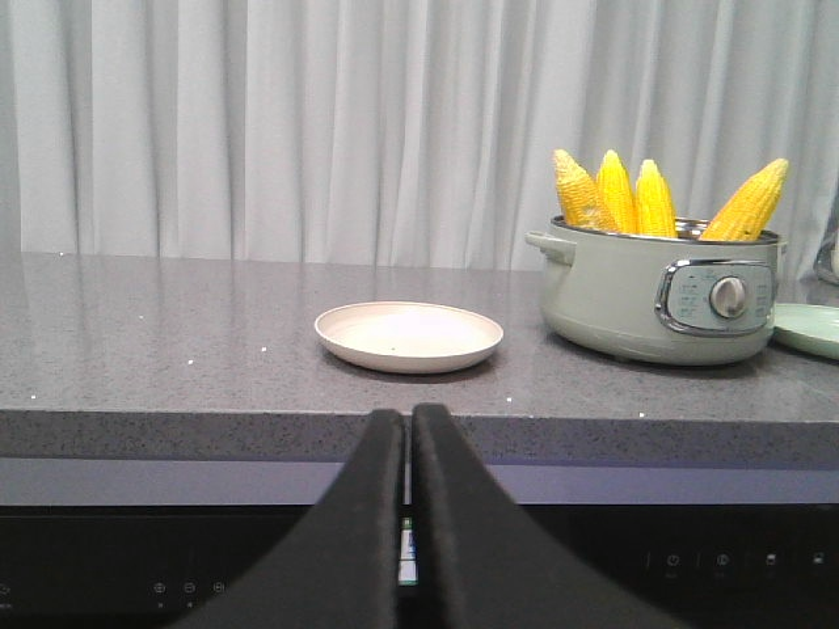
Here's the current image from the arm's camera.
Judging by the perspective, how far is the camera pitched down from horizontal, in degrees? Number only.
16
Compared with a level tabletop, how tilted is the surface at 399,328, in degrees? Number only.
8
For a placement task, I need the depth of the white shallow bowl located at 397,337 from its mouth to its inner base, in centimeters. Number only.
2.1
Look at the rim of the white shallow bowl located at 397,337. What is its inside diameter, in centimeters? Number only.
18.4
